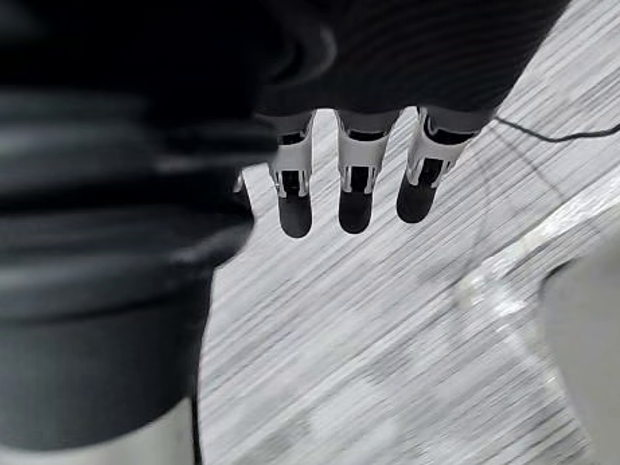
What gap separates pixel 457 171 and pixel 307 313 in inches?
11.83

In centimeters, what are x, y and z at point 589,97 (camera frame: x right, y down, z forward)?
(37.4, -18.0, 53.4)

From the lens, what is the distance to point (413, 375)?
536 millimetres

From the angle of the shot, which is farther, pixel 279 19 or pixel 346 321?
pixel 346 321

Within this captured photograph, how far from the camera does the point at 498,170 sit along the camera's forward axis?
0.553 meters

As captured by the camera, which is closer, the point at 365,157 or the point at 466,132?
the point at 466,132

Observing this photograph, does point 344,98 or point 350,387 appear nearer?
point 344,98

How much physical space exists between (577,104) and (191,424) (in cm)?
63.6

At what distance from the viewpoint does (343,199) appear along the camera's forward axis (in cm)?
17.1

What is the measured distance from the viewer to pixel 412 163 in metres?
0.141

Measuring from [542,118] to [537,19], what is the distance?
1.883 ft

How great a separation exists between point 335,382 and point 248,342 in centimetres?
15.2

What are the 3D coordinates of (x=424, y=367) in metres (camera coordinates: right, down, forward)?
(0.154, 0.183, 0.533)

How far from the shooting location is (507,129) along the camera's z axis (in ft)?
1.834

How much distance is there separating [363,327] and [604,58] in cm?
49.0

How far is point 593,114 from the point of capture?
1.733 feet

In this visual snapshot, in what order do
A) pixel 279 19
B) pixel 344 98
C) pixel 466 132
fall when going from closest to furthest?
pixel 279 19
pixel 344 98
pixel 466 132

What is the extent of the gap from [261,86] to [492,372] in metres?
0.546

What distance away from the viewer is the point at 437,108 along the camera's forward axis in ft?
0.278

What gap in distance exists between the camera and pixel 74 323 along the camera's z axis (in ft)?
0.164

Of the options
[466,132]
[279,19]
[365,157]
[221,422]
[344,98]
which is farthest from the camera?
[221,422]

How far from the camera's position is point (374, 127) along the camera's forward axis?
4.67 inches

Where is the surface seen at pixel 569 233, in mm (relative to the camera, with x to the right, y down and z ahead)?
(335, 1, 510)
